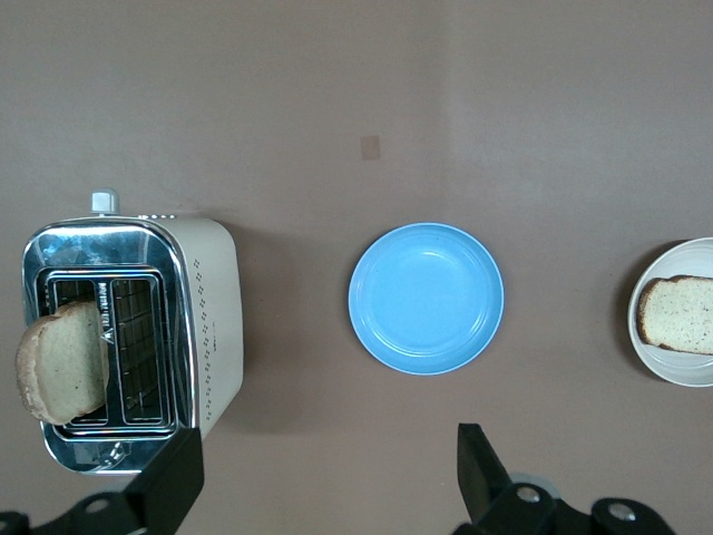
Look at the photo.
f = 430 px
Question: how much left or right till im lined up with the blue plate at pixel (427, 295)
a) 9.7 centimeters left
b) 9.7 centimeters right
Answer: b

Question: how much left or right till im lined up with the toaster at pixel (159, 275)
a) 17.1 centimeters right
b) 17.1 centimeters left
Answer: b

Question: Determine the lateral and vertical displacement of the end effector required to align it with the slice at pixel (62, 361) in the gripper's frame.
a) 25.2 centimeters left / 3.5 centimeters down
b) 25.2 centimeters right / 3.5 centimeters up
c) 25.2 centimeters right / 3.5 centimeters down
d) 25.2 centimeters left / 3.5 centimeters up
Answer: a

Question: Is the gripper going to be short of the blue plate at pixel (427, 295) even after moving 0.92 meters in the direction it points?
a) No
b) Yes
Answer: a

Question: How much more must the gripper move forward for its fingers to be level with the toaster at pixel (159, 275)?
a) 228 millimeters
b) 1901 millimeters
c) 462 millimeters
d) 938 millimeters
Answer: a

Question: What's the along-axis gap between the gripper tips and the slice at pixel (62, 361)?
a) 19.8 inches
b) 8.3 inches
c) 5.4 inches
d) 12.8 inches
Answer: b

